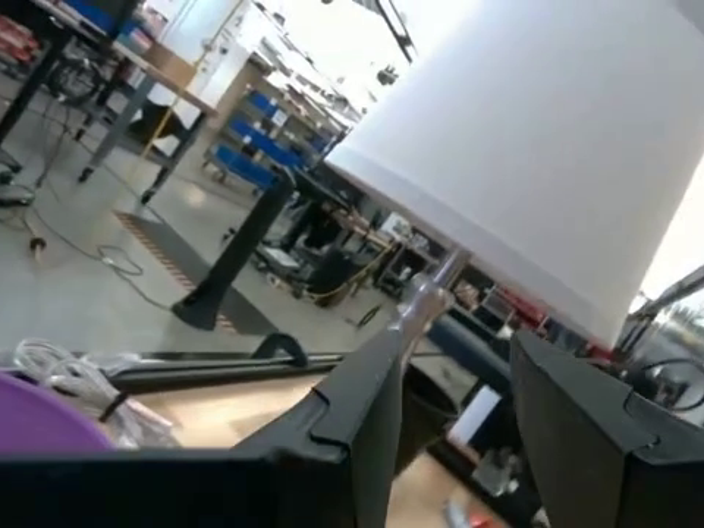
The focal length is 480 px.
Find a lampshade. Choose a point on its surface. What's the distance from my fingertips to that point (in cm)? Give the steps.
Where the fingertips would meet: at (459, 351), depth ≈ 11.0 cm
Lampshade: at (530, 144), depth ≈ 26.6 cm
Forward = object depth - fingertip depth = 26.6 - 11.0 = 15.6 cm
Right of the fingertips ≈ 5.5 cm
Down from the fingertips ≈ -8.9 cm
Distance = √(forward² + right² + down²) = √(15.6² + 5.5² + (-8.9)²) = 18.8 cm
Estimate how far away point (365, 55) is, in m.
4.51
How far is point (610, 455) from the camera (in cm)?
6.3
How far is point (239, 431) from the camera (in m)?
0.48
